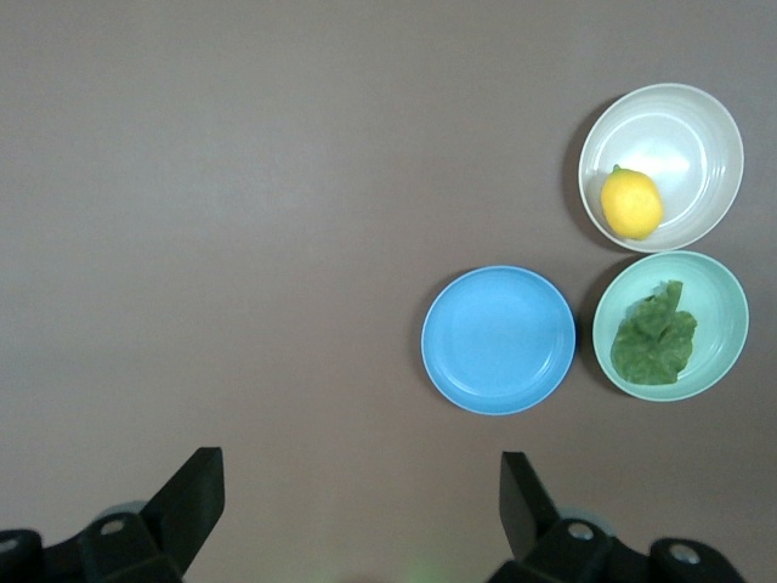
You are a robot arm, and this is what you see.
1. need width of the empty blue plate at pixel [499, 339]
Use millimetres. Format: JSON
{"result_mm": 200}
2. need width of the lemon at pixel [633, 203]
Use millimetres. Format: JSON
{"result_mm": 72}
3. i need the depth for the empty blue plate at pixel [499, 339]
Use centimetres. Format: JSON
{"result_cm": 62.5}
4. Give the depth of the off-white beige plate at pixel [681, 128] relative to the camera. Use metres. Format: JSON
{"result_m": 0.573}
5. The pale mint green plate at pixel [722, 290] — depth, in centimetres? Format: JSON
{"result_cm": 59.3}
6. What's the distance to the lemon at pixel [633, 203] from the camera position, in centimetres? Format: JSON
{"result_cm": 54.7}
